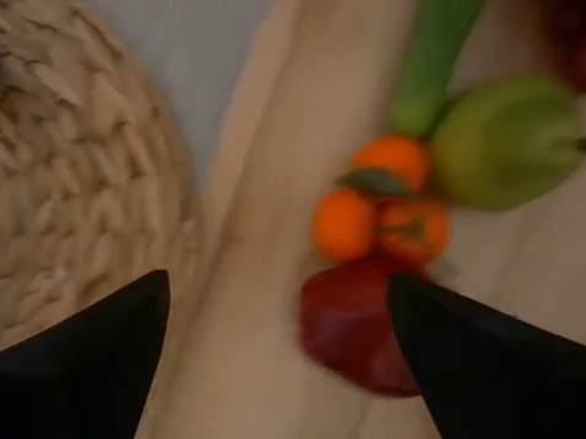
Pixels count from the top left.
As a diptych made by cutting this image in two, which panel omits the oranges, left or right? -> left
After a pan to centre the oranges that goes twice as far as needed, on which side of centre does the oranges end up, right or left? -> left
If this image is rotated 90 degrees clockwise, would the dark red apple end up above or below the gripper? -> below
